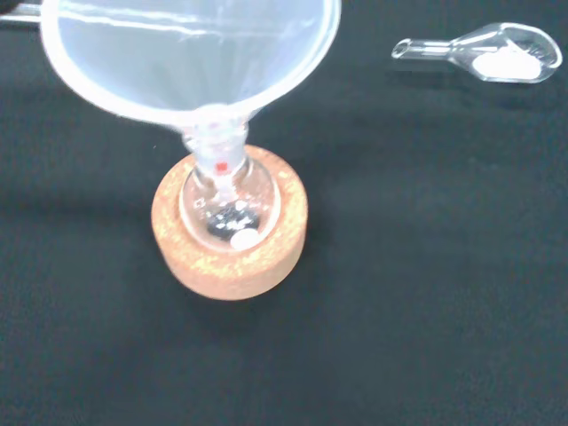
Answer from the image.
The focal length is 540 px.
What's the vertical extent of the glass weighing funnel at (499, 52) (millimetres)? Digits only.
21
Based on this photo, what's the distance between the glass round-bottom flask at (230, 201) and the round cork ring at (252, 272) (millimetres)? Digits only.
36
